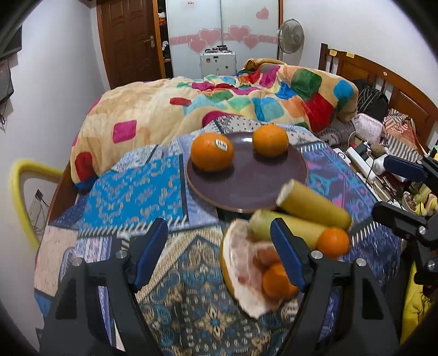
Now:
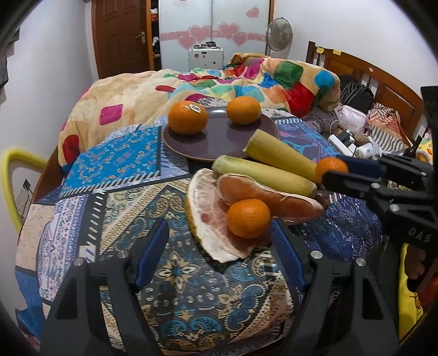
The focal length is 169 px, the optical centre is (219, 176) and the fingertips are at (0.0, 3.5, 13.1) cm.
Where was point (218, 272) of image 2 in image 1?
[252, 321]
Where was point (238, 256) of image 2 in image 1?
[269, 307]
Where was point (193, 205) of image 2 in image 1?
[230, 267]
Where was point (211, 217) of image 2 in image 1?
[247, 277]
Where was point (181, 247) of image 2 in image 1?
[218, 301]
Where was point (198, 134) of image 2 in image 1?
[225, 171]
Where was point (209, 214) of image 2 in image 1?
[245, 275]
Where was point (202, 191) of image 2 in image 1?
[237, 249]
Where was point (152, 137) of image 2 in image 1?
[174, 171]
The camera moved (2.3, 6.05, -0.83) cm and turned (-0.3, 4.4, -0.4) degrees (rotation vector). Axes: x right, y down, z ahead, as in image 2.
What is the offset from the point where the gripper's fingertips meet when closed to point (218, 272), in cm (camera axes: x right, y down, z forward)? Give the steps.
Same point in image 1: (252, 321)
Lens distortion: too large to triangulate
Depth by eye ≈ 12.9 cm
Right of the camera ≈ -0.1 cm
Down from the camera ≈ 8.3 cm
From the fingertips = (right, down, depth) - fingertips = (-0.1, 8.3, 12.9) - (0.0, 3.5, 13.1) = (-0.1, 4.8, -0.2) cm
If I closed now, would that point be between the fingertips? no
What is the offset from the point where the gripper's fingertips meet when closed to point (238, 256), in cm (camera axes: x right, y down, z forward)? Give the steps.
Same point in image 1: (269, 307)
Lens distortion: too large to triangulate
Depth by eye ≈ 13.4 cm
Right of the camera ≈ 1.6 cm
Down from the camera ≈ 6.9 cm
From the fingertips = (right, down, depth) - fingertips = (1.6, 6.9, 13.4) - (0.0, 3.5, 13.1) = (1.6, 3.4, 0.3) cm
If I closed now, would that point be between the fingertips? no
